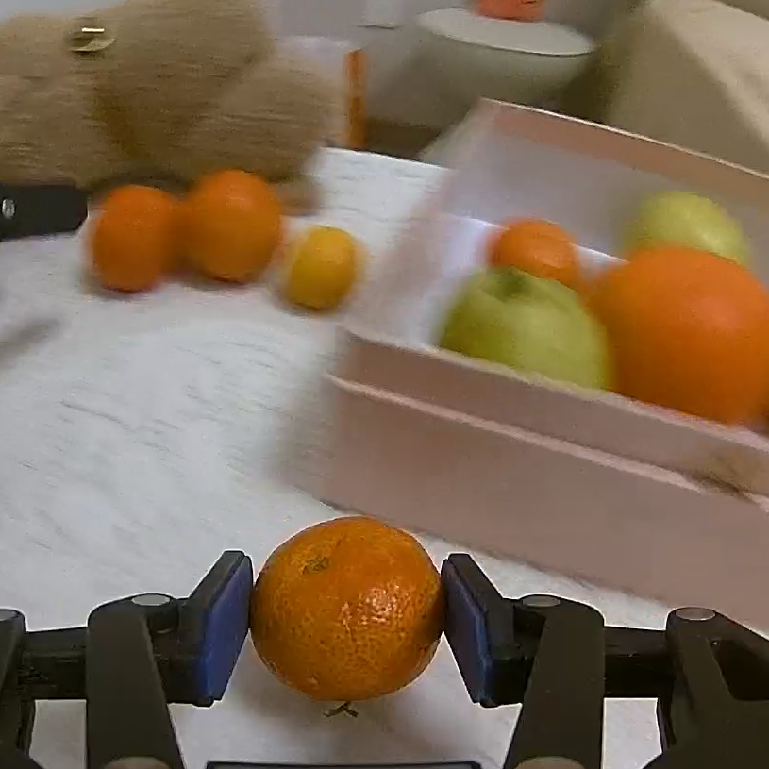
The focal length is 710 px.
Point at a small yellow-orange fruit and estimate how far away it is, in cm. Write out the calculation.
Position in the image: (324, 267)
Endpoints: (307, 311), (335, 227)
Size in pixels = √((335 − 307)² + (311 − 227)²) = 89 px
Real size ≈ 3.6 cm
Depth = focal length × real size / size in pixels = 710 × 3.6 / 89 = 28.7 cm
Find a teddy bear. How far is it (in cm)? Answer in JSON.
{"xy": [109, 78], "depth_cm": 28.9}
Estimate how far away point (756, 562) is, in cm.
16.5
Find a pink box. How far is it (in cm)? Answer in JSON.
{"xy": [619, 512], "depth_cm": 17.3}
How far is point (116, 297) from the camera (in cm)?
28.8
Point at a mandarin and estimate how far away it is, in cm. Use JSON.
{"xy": [345, 611], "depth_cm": 11.4}
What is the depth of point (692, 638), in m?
0.080
